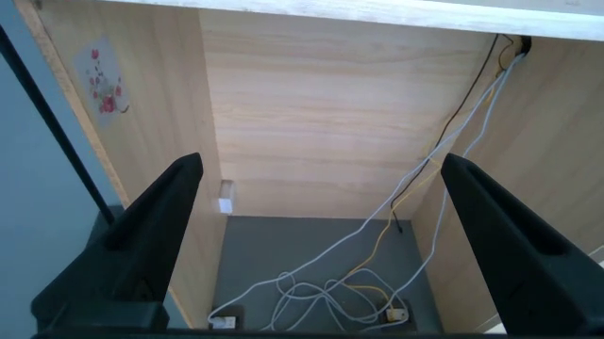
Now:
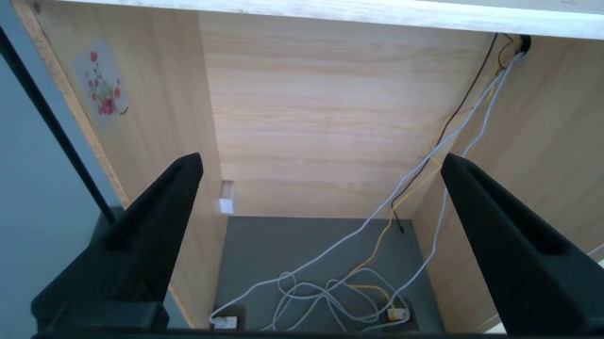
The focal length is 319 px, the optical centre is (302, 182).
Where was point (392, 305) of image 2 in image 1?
[390, 306]
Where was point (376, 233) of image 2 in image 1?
[375, 233]
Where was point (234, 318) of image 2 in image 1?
[233, 318]
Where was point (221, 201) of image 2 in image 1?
[220, 201]
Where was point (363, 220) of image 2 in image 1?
[363, 221]
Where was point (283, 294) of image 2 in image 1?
[282, 294]
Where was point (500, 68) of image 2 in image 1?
[501, 69]
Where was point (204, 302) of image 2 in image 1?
[203, 302]
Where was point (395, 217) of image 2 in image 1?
[395, 218]
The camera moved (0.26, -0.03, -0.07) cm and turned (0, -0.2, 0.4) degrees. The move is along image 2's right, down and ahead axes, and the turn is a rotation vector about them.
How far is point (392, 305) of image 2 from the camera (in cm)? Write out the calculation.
Same point in image 1: (390, 306)
Lens distortion: small
With the camera's turn undone = (390, 306) rotated by (0, 0.2, -0.4) degrees = (392, 305)
Disparity in x = 392 - 392 = 0 px, too small to triangulate
Depth by eye ≈ 111.7 cm
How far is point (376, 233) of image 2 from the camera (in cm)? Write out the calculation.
Same point in image 1: (375, 233)
Lens distortion: small
With the camera's turn undone = (375, 233) rotated by (0, 0.2, -0.4) degrees = (377, 233)
Disparity in x = 377 - 376 = 1 px, too small to triangulate
Depth by eye ≈ 127.7 cm
